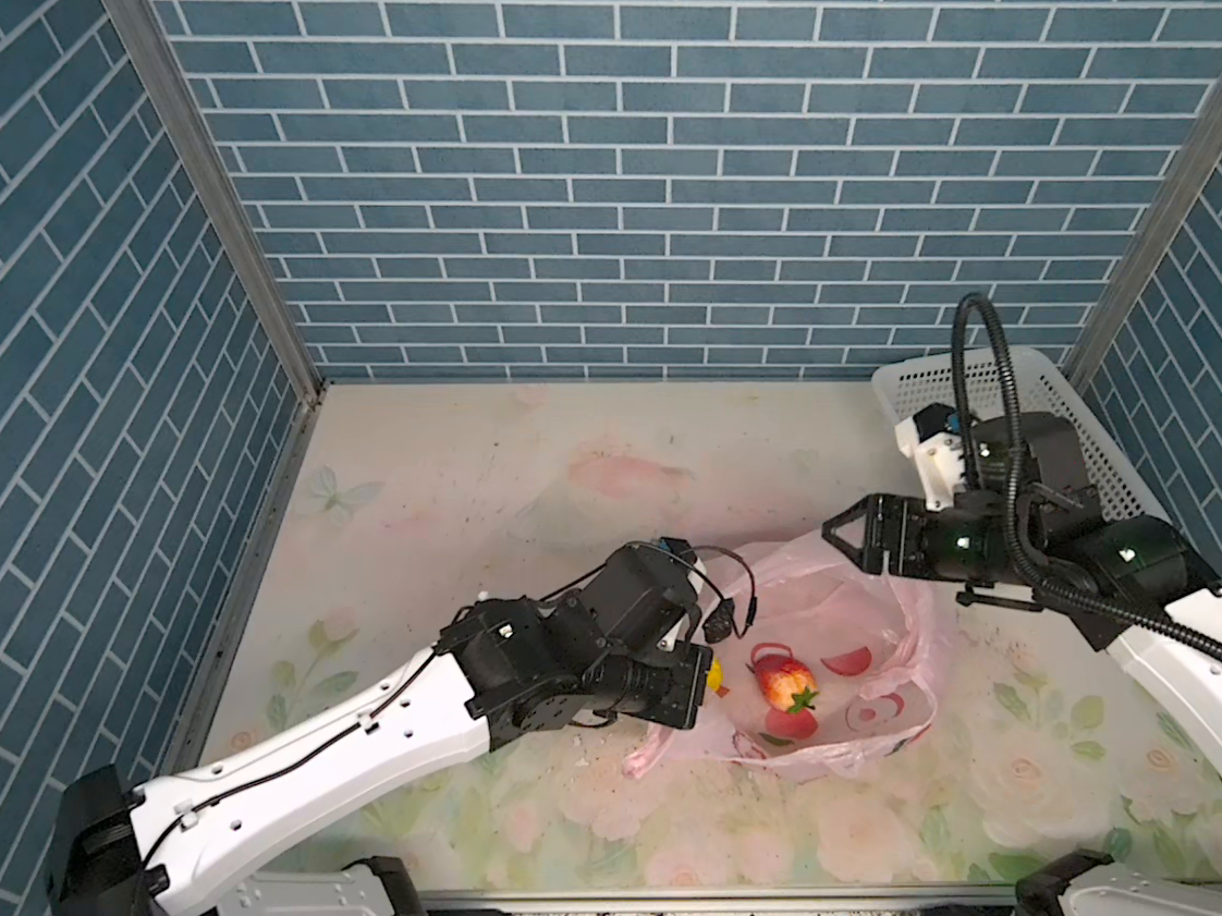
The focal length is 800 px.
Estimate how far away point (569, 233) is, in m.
1.081
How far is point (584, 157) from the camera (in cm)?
98.8
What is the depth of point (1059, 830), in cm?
83.4
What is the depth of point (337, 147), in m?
0.984
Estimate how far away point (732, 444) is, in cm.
117.9
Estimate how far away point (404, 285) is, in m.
1.141
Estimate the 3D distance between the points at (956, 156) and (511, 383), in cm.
72.2
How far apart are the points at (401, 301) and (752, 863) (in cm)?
86.5
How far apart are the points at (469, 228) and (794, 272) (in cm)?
44.9
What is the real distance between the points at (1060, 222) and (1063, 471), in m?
0.665
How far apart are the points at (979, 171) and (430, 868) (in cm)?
101.9
